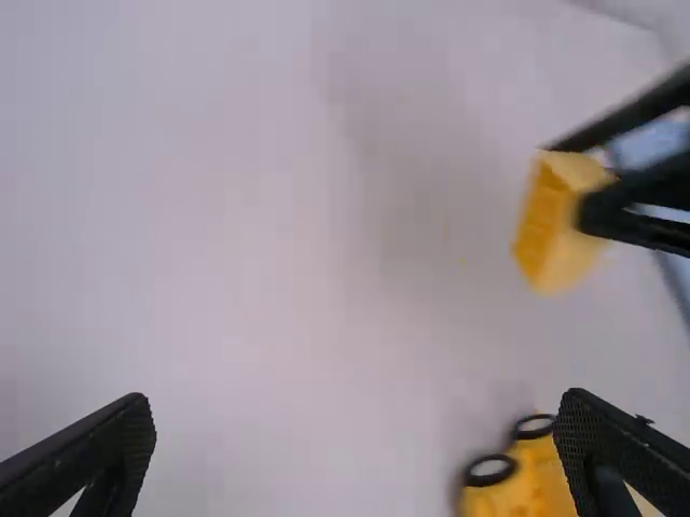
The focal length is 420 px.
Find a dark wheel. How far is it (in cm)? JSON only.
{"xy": [492, 469], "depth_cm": 21.7}
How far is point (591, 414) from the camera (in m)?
0.08
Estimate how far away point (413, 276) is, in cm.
24.7
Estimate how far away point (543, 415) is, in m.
0.27
